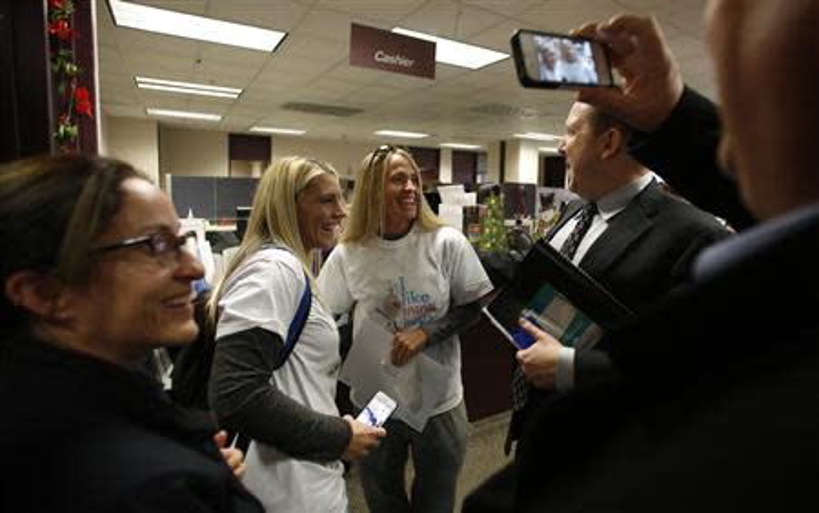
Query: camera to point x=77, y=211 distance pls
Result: Maybe 77.0cm.
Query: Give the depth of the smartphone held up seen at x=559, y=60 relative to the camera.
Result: The camera is 85.5cm from the smartphone held up seen at x=559, y=60.
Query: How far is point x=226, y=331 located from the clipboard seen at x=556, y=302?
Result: Somewhere around 60.9cm.
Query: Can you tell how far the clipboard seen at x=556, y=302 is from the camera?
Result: I'd say 120.0cm.
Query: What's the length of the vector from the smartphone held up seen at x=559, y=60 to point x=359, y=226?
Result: Roughly 97.8cm in a straight line.
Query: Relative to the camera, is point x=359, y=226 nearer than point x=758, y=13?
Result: No
